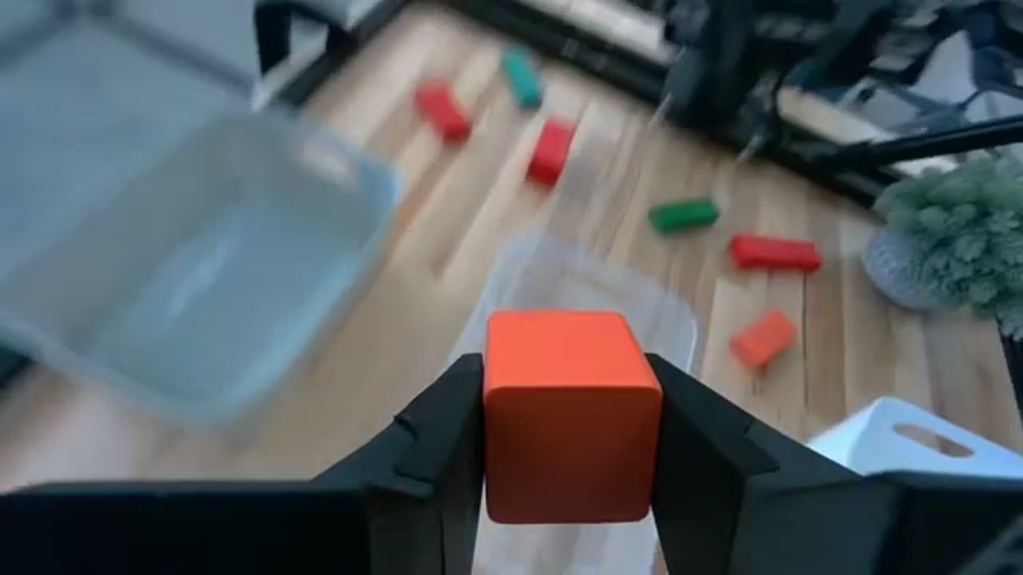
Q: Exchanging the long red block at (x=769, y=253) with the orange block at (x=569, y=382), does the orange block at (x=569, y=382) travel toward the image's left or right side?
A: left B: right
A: B: right
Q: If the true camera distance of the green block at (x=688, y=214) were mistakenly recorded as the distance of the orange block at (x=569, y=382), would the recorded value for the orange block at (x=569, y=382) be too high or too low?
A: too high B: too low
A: A: too high
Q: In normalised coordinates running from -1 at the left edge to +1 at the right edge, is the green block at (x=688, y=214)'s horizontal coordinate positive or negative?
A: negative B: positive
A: B: positive
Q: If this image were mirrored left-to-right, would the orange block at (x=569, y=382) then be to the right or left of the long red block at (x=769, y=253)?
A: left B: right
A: B: right
